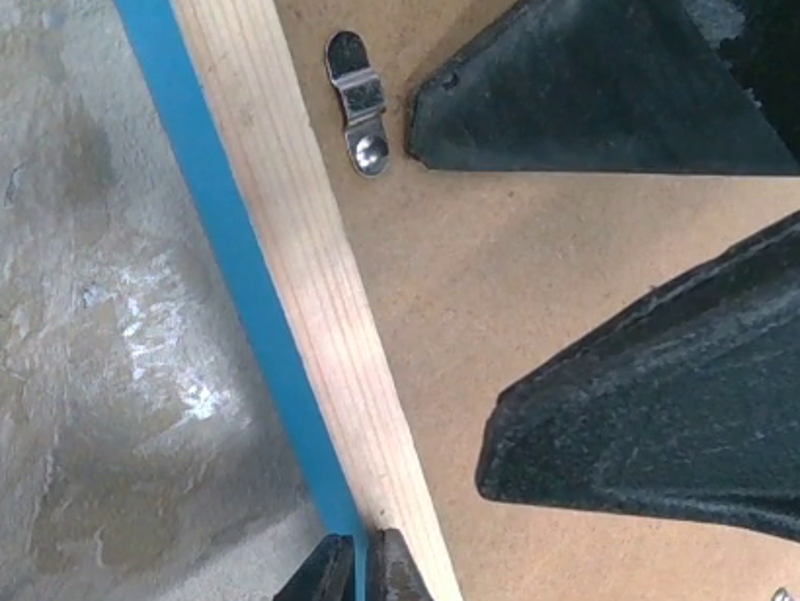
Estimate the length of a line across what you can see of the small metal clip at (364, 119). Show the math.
Physical size ≈ 2.4 cm
Edge pixels: (342, 31), (379, 175)
Size in pixels = √((379 - 342)² + (175 - 31)²) = 149 px
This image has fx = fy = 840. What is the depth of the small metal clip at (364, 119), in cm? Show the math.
Distance = focal length × physical size / size in pixels = 840 × 2.4 / 149 = 13.5 cm
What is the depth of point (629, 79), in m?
0.13
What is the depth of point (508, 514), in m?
0.19
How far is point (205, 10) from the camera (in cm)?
11.4
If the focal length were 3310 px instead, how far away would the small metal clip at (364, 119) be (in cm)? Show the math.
Distance = focal length × physical size / size in pixels = 3310 × 2.4 / 149 = 53.3 cm
